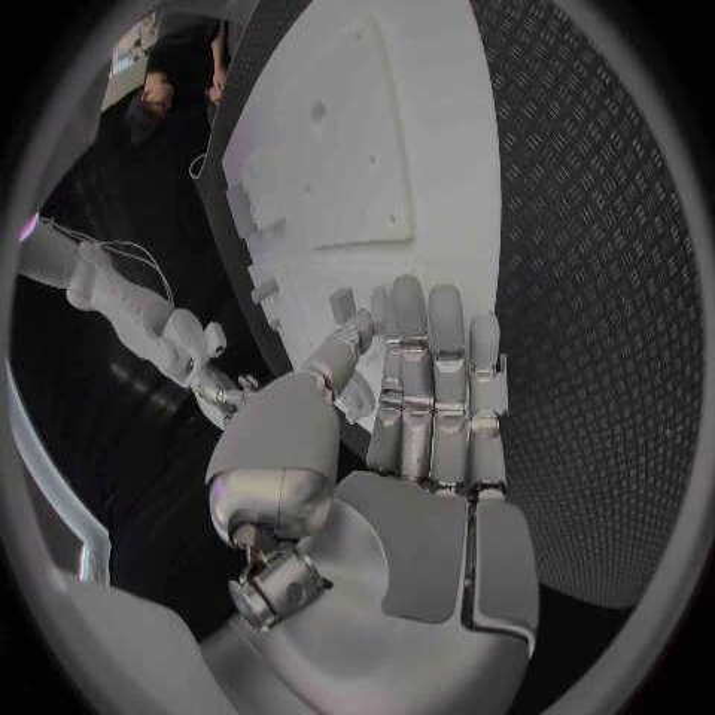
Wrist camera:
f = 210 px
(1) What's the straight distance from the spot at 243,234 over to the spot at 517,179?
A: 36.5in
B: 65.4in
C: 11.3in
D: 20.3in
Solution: C
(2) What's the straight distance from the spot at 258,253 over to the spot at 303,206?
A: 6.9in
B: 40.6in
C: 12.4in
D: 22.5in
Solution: A
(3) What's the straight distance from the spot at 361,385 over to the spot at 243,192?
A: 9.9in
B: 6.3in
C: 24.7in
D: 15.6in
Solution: A
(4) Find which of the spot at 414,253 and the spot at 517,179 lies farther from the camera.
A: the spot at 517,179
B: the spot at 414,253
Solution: B
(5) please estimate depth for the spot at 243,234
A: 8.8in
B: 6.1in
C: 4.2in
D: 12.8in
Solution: A
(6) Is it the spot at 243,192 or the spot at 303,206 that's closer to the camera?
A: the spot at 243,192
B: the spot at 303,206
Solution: B
